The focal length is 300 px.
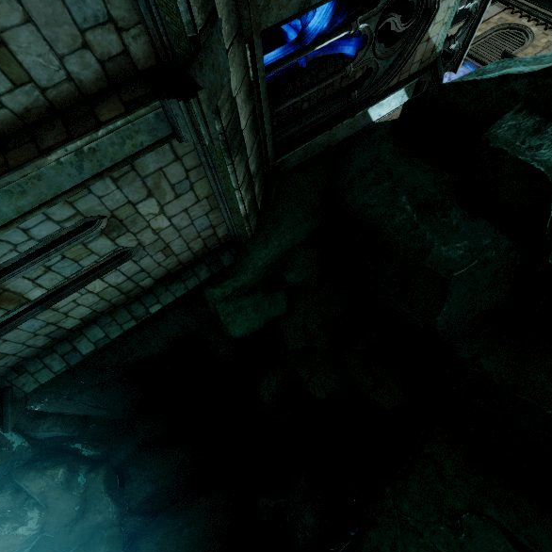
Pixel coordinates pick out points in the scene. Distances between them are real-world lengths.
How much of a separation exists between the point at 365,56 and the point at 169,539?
17.7 meters

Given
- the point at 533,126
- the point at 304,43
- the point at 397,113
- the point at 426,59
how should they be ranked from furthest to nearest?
1. the point at 397,113
2. the point at 304,43
3. the point at 426,59
4. the point at 533,126

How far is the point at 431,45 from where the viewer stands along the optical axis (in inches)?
291

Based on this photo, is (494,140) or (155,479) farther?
(155,479)

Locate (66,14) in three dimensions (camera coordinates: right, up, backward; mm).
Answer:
(-1946, 2423, -2788)

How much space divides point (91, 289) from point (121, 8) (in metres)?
4.46

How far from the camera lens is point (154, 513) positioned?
1333 centimetres

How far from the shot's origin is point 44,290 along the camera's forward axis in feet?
16.6

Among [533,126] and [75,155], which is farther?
[533,126]

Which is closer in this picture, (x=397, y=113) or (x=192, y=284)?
(x=192, y=284)

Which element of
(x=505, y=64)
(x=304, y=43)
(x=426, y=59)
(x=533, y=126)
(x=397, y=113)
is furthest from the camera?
(x=397, y=113)

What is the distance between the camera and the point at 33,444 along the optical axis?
39.7ft

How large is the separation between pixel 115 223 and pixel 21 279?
164 cm

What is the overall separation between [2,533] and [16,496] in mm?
1105

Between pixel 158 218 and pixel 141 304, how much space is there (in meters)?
2.38

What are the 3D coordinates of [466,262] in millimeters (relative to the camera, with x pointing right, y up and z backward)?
(2624, 189, -4195)

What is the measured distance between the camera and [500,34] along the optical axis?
15.7 metres

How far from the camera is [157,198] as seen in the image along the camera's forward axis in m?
5.00

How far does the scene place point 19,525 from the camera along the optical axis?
11.2 metres

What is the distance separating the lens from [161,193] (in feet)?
16.3

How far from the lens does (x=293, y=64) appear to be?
8.64 m

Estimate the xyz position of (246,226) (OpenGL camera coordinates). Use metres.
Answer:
(-0.68, 1.11, -6.78)

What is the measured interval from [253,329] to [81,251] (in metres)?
4.14
